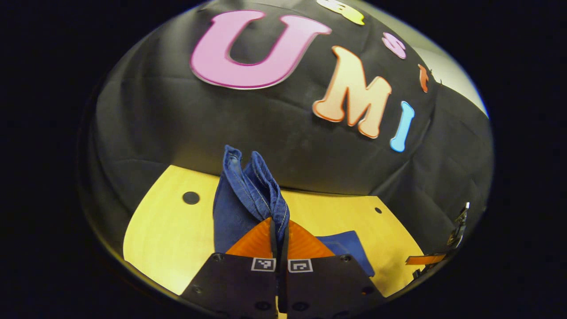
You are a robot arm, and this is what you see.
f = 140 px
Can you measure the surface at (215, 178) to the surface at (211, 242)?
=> 26.7 centimetres
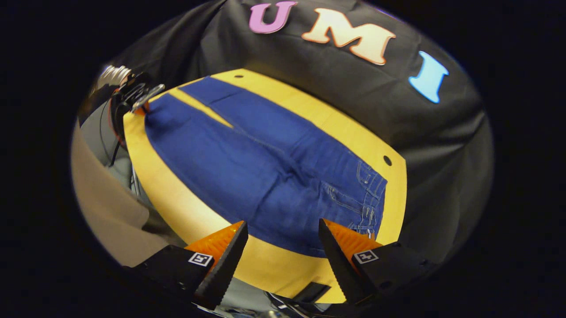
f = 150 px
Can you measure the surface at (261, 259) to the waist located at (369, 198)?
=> 30.5 centimetres
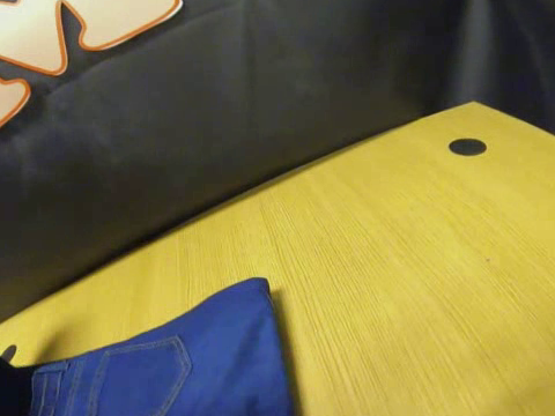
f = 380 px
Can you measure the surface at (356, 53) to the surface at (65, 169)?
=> 47.4 centimetres
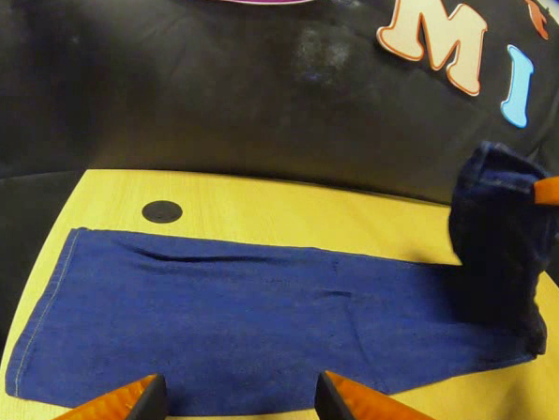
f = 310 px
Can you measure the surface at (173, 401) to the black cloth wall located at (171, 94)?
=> 41.3 centimetres
